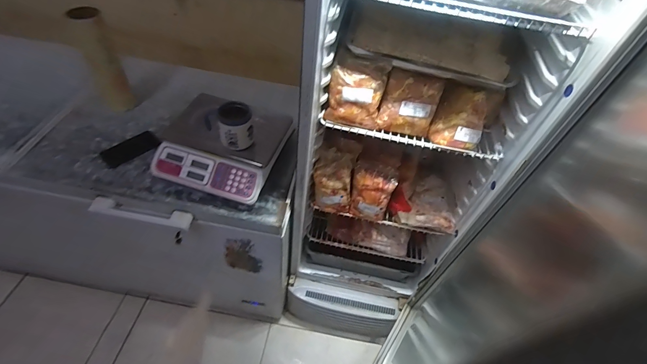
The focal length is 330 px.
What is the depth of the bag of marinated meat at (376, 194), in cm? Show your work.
Edge pixels: (379, 163), (364, 218)
Actual size ≈ 17.5 cm
Size in the image = sqrt((379 - 364)^2 + (218 - 163)^2) = 57 px
Distance = focal length * actual size / size in the image = 330 * 17.5 / 57 = 101.3 cm
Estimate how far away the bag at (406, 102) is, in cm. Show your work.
Edge pixels: (418, 73), (402, 134)
Actual size ≈ 15.0 cm
Size in the image = sqrt((418 - 402)^2 + (134 - 73)^2) = 63 px
Distance = focal length * actual size / size in the image = 330 * 15.0 / 63 = 78.6 cm
